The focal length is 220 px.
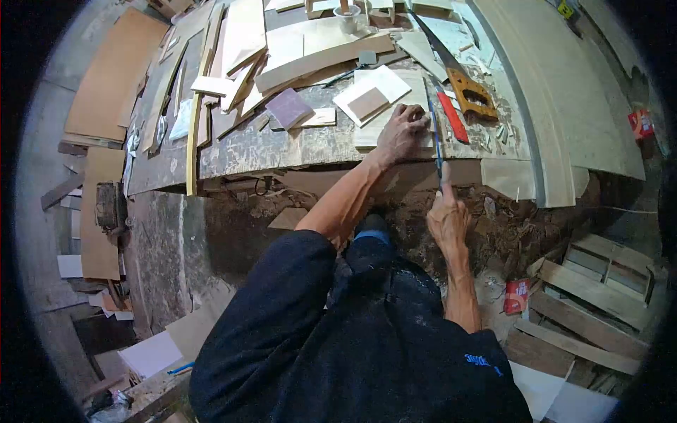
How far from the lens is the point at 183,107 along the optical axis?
0.555 meters

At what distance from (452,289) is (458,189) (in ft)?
3.359

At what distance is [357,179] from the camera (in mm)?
358

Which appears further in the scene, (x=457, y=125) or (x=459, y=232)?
(x=457, y=125)

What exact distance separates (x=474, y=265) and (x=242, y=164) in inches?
56.21

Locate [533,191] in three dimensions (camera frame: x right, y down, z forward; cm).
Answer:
(50.3, -5.1, 41.9)

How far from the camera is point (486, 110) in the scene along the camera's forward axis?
1.344ft

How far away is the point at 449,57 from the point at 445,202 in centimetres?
43.9

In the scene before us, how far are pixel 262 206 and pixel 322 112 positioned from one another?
3.687 feet

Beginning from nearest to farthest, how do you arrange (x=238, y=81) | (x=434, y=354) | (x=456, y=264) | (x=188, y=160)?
(x=434, y=354) → (x=456, y=264) → (x=238, y=81) → (x=188, y=160)

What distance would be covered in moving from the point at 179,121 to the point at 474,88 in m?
0.943

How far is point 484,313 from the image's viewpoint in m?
1.204

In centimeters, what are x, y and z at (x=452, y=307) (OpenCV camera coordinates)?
(19.0, 17.3, 32.3)

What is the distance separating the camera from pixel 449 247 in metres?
0.342

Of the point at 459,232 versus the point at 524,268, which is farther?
the point at 524,268

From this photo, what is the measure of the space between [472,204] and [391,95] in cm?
105.5

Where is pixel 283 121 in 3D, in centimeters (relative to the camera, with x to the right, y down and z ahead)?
(-15.0, -21.3, 47.2)

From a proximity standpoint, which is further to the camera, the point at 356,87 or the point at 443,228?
the point at 356,87

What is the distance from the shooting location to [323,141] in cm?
48.6

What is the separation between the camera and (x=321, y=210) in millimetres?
314

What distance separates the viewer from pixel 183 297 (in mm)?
1733

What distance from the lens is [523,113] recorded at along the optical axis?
41.4cm

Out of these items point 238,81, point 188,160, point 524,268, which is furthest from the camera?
point 524,268
